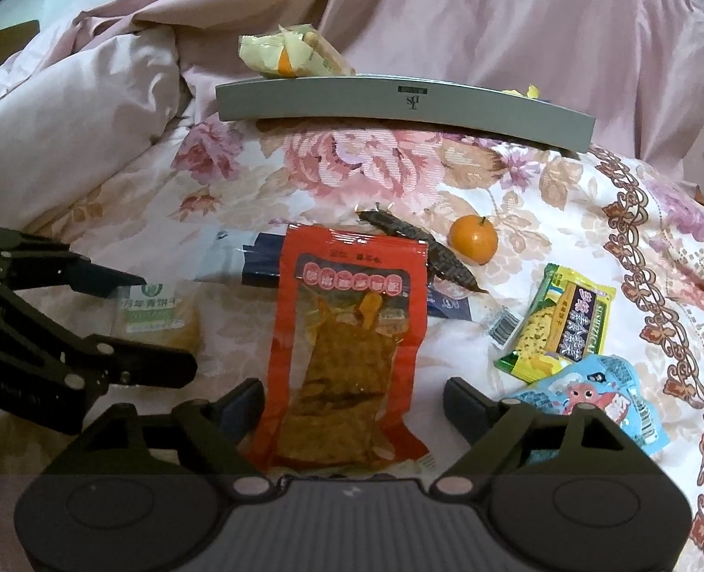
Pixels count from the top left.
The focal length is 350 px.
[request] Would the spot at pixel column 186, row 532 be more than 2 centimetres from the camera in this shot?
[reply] yes
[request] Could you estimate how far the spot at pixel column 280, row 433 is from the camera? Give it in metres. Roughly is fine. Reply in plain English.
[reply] From where the picture was taken, the spot at pixel column 280, row 433 is about 0.11 metres away.
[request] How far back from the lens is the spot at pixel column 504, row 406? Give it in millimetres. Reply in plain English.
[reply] The distance from the camera to the spot at pixel column 504, row 406 is 92 millimetres.
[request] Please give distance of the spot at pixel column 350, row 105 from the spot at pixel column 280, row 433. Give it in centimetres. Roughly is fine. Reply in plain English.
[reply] The straight-line distance between the spot at pixel column 350, row 105 and the spot at pixel column 280, row 433 is 26 centimetres.
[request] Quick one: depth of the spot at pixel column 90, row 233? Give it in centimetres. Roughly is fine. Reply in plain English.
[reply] The spot at pixel column 90, row 233 sits 27 centimetres from the camera.
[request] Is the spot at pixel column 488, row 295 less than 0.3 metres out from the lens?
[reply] yes
